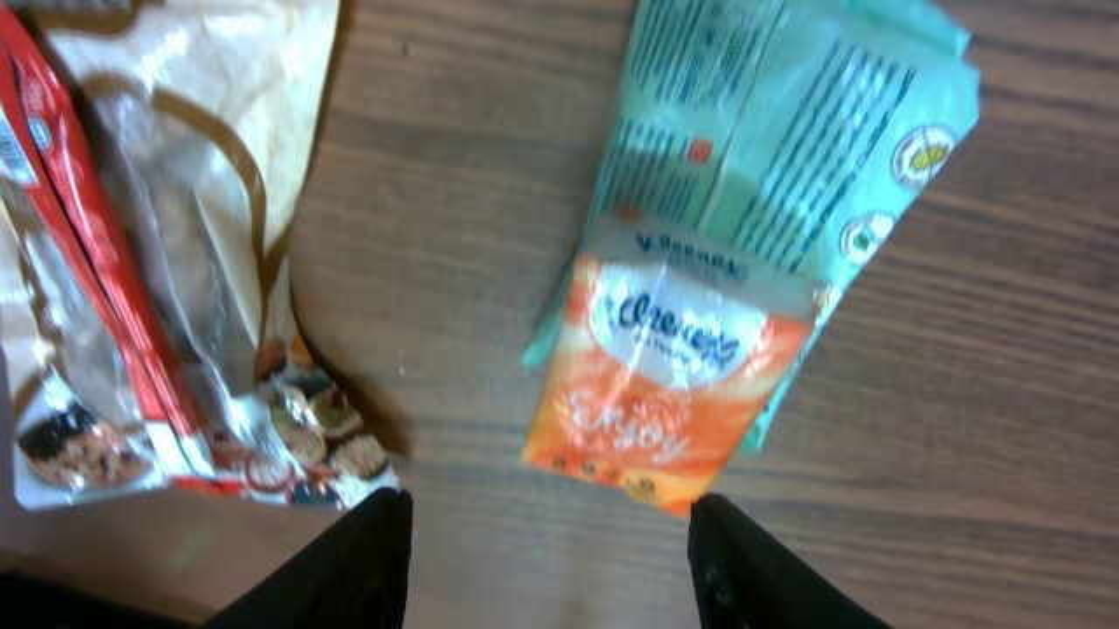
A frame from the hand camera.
Does the orange Kleenex tissue pack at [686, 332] measure wider than 3 cm? yes
Tell me which way the packet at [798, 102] should move sideways to be centred in the frame. left
Take the packet as the reference point: in the frame, is the orange Kleenex tissue pack up or down from it? down
